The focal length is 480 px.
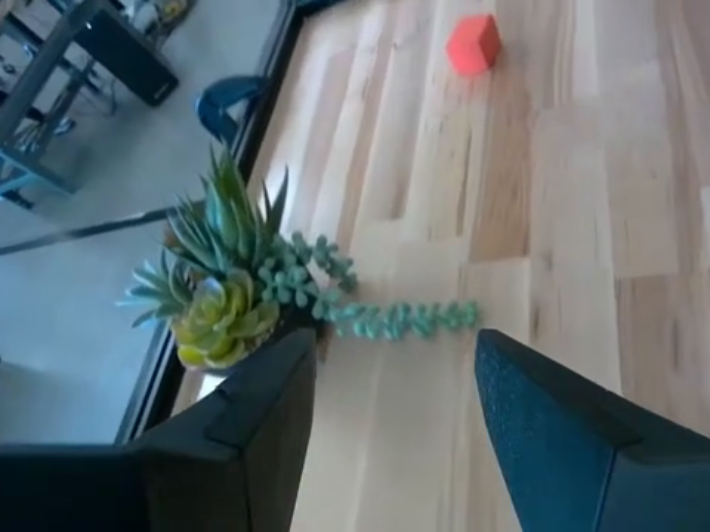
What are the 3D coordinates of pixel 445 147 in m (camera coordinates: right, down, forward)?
(0.070, -0.091, 0.367)

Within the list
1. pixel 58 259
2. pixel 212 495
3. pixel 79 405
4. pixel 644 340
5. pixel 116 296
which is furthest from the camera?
pixel 58 259

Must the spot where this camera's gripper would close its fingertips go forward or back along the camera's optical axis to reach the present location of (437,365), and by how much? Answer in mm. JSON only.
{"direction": "forward", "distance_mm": 174}

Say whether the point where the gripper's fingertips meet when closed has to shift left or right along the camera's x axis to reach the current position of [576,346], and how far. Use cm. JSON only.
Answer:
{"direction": "right", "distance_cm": 10.4}

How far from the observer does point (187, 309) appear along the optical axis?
1.004 feet

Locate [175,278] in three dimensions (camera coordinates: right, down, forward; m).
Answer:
(-0.116, 0.008, 0.311)

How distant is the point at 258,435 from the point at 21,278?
3.67 meters

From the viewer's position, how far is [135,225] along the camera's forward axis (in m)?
2.62

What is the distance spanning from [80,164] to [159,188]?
1252mm

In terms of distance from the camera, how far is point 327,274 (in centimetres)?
35.9

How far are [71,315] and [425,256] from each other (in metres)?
2.65

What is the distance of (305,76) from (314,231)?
228 millimetres

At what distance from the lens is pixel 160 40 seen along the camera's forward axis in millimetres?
3870

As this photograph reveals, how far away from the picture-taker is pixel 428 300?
30.9 cm

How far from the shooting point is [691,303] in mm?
229

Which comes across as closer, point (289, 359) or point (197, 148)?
point (289, 359)

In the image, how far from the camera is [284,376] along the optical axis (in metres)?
0.08

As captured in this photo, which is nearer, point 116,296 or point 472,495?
point 472,495

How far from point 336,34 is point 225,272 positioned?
1.201 ft

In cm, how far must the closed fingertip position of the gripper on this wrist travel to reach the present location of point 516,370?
3.1

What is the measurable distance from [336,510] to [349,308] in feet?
0.39

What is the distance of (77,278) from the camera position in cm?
265.7

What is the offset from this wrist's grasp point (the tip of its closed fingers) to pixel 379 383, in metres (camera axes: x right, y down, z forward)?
(0.004, 0.053, 0.189)

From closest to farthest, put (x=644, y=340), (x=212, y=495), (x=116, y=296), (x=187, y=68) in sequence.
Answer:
(x=212, y=495)
(x=644, y=340)
(x=116, y=296)
(x=187, y=68)

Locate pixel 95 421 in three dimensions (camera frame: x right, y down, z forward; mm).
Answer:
(-1050, 632, 1929)

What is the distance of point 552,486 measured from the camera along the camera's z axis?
7.3 centimetres

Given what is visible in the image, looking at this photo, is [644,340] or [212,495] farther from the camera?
[644,340]
